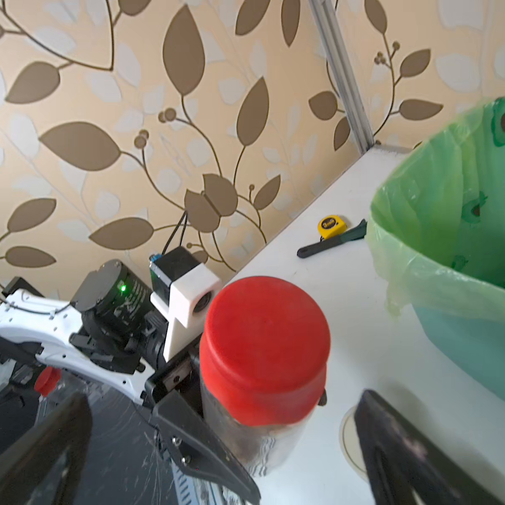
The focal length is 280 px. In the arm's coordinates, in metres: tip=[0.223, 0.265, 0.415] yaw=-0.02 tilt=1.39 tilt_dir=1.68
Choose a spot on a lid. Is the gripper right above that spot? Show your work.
Lid: at (264, 348)
Spot straight below the gripper: below the picture
Offset right in the picture ≈ 0.006 m
Offset up in the picture ≈ 0.033 m
Picture right, in the arm's axes = (cos(yaw), sin(yaw)) = (cos(-0.02), sin(-0.02)) = (1.000, -0.020)
Picture up, in the arm's axes = (-sin(yaw), cos(yaw)) = (0.020, 1.000)
Move = offset right · picture right + offset up · picture up = 0.006 · (1.000, -0.020) + 0.033 · (0.020, 1.000) = (0.007, 0.033) m
Goal = tip + move = (0.223, 0.265) + (0.007, 0.033) = (0.230, 0.298) m
Distance to move = √(0.007² + 0.033²) = 0.034 m
Lined up (within 0.02 m)? 0.034 ≥ 0.02, so no
